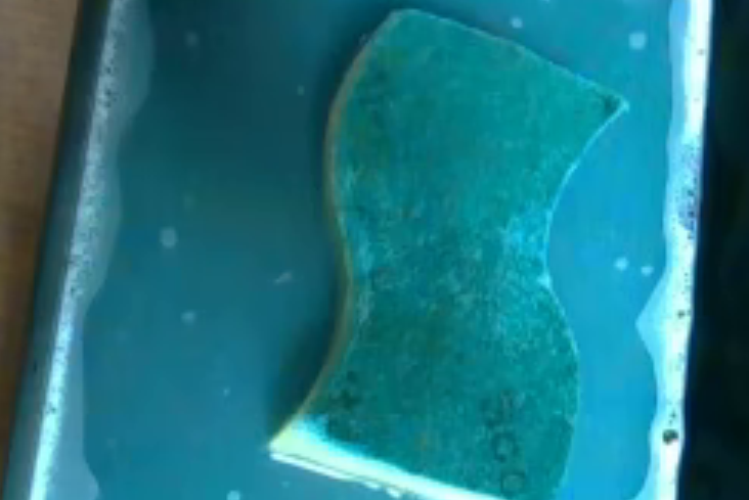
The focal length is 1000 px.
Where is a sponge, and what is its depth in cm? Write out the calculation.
Location: (437, 412)
Opposite edges: (413, 491), (493, 37)
Size in the image = sqrt((493 - 413)**2 + (491 - 37)**2) = 461 px
Physical size ~ 11.6 cm
Distance = focal length * physical size / size in the image = 1000 * 11.6 / 461 = 25.2 cm
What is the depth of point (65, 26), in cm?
26.5
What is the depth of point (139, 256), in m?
0.257
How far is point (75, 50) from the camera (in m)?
0.258
